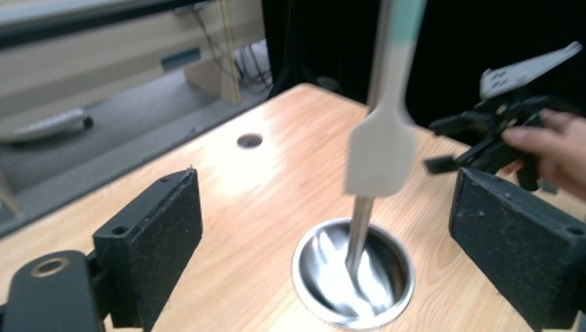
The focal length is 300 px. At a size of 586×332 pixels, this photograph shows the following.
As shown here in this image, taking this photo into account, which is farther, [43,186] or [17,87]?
[43,186]

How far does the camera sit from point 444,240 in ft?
1.30

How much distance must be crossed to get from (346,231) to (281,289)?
4.58 inches

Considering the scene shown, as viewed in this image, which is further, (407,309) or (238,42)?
(238,42)

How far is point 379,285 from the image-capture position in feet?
1.14

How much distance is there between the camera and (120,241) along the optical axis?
6.0 cm

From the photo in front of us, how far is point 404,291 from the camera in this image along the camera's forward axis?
34.2 cm

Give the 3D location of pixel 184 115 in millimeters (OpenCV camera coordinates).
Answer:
(-637, -297, 1754)

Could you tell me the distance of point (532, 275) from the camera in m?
0.07

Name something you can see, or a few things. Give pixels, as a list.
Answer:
- spatula (380, 151)

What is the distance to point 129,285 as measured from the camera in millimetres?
63

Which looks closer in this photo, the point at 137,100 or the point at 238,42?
the point at 238,42

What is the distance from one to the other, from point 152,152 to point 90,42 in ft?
1.78

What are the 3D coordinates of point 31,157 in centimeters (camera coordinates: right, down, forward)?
(-132.8, -4.7, 150.7)

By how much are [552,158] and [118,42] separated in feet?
4.80

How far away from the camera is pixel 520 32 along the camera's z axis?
2.873 ft

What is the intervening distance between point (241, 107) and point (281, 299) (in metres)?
1.57

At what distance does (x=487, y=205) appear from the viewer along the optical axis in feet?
0.26
